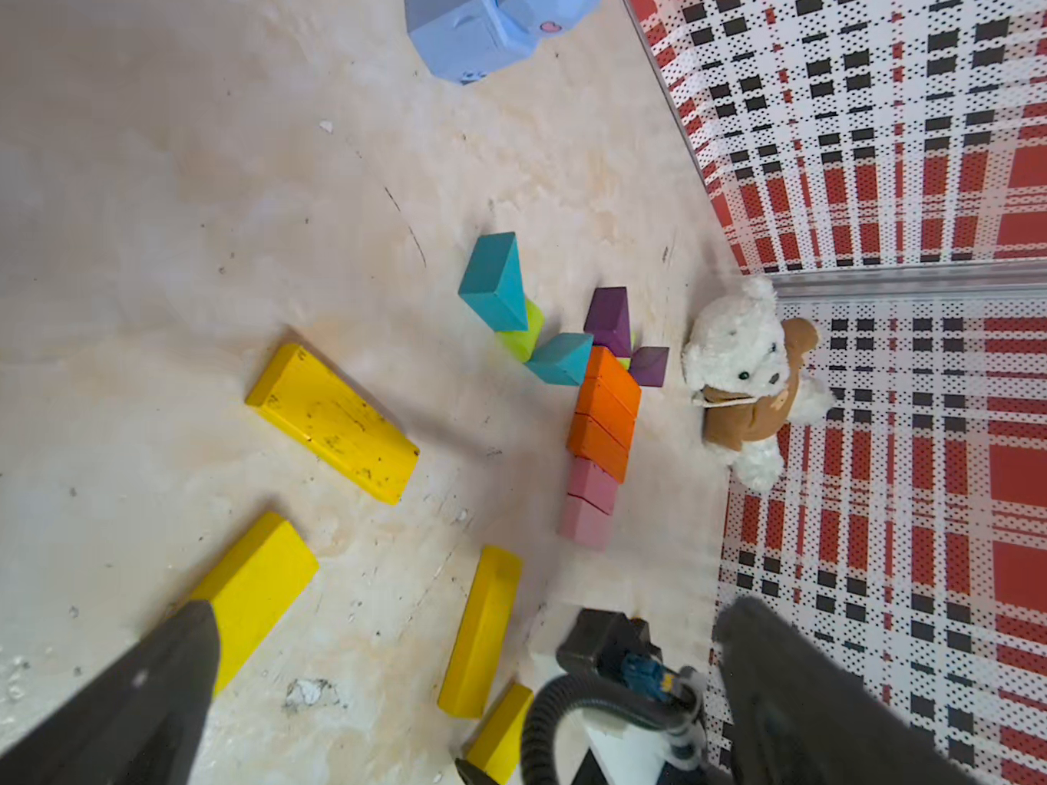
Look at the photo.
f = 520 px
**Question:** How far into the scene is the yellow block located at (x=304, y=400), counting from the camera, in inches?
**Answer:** About 8.7 inches.

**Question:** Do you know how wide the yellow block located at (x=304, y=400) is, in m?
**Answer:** About 0.031 meters.

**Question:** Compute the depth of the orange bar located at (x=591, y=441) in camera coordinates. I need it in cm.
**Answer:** About 42.1 centimeters.

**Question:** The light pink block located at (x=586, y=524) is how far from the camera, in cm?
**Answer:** About 41.6 centimeters.

